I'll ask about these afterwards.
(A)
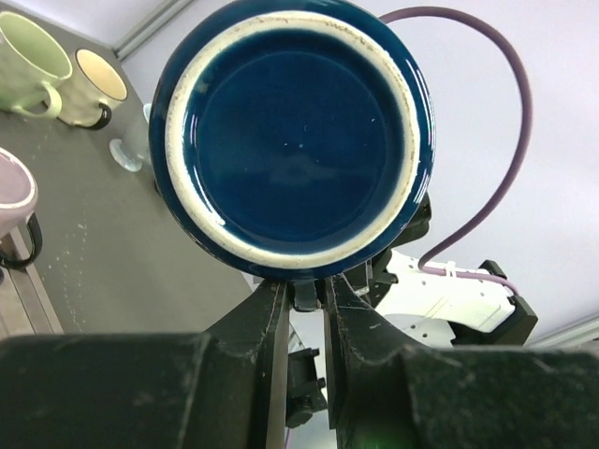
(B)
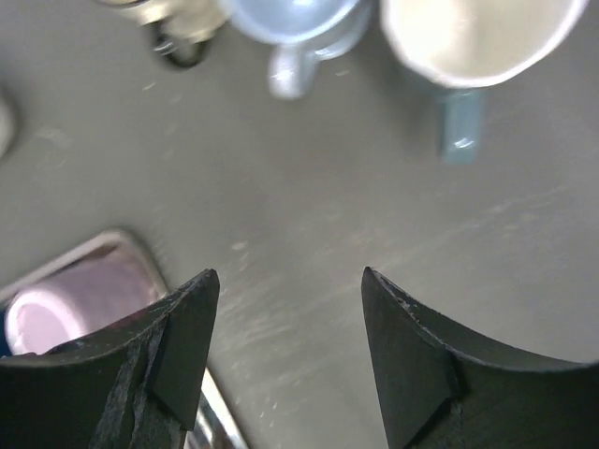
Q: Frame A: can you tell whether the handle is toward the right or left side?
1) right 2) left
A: 2) left
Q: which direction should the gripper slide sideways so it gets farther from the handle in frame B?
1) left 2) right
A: 1) left
